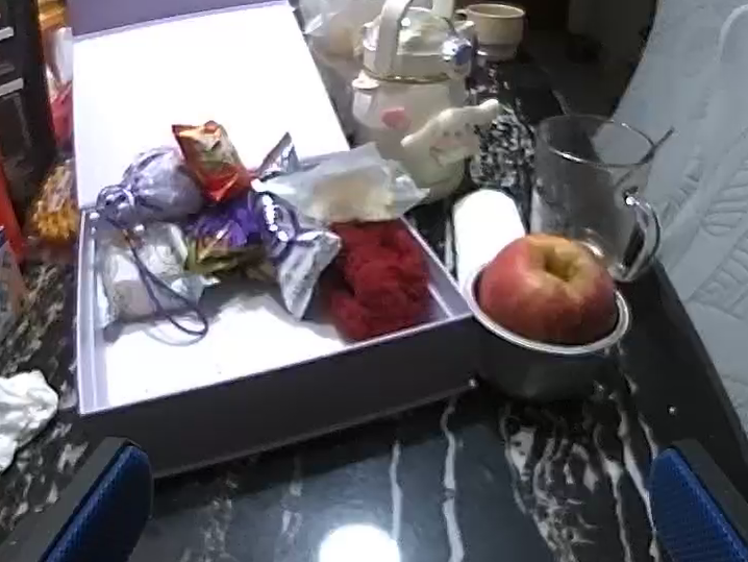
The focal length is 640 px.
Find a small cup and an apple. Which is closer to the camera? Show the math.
Small cup: pixel (496, 25), depth ~ 88.6 cm
Apple: pixel (547, 287), depth ~ 33.1 cm
Comparison: 33.1 < 88.6
Answer: apple
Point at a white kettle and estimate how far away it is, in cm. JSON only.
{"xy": [415, 90], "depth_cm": 49.3}
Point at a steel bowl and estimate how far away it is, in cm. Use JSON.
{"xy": [544, 366], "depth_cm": 33.7}
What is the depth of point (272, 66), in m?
0.555
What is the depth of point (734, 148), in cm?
54.3
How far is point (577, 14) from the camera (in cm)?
372.3
